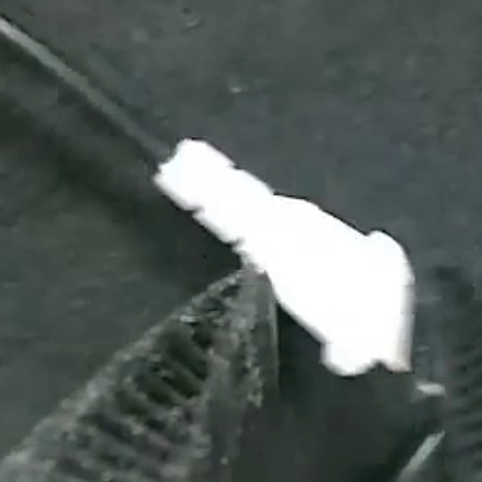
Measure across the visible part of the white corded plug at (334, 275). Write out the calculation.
Actual size ≈ 4.3 cm
Endpoints: (213, 147), (408, 353)
Size in pixels = √((408 - 213)² + (353 - 147)²) = 284 px
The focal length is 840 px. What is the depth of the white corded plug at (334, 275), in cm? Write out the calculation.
Depth = focal length · actual size / size in pixels = 840 · 4.3 / 284 = 12.7 cm
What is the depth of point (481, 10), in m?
0.160
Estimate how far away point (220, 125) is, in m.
0.133
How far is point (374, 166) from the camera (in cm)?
14.3
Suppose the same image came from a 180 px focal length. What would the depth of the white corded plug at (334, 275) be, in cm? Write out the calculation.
Depth = focal length · actual size / size in pixels = 180 · 4.3 / 284 = 2.7 cm
